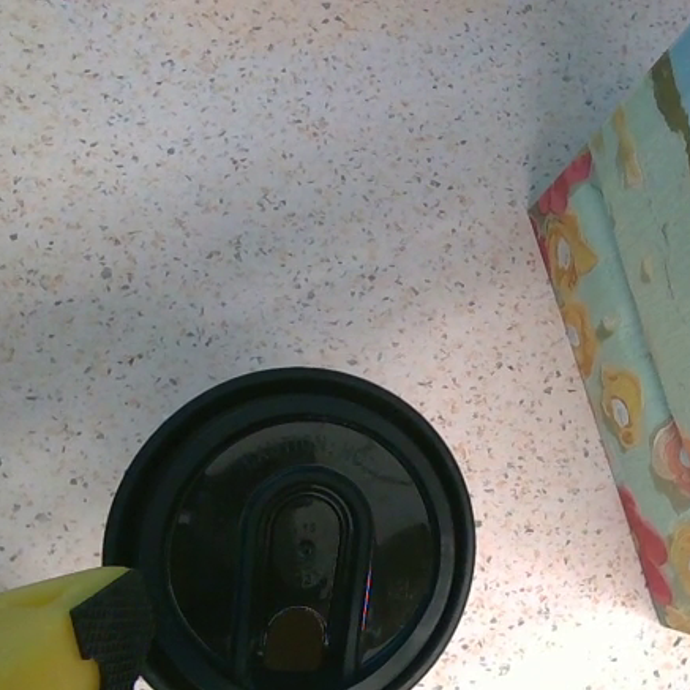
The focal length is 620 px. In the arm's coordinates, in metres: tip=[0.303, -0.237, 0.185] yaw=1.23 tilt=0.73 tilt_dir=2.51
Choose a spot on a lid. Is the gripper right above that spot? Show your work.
Lid: pixel (292, 518)
Going straight down, the gripper lands at: (368, 571)
Offset right in the picture ≈ -0.018 m
Offset up in the picture ≈ 0.012 m
Picture right, in the arm's axes = (cos(yaw), sin(yaw)) = (cos(1.23), sin(1.23)) = (0.334, 0.942)
Picture up, in the arm's axes = (-sin(yaw), cos(yaw)) = (-0.942, 0.334)
Move = offset right * picture right + offset up * picture up = -0.018 * (0.334, 0.942) + 0.012 * (-0.942, 0.334) = (-0.017, -0.013) m
New position = tip + move = (0.303, -0.237) + (-0.017, -0.013) = (0.286, -0.250) m
Distance to move = sqrt((-0.017)^2 + (-0.013)^2) = 0.021 m
Lined up (within 0.02 m)? 0.021 >= 0.02, so no
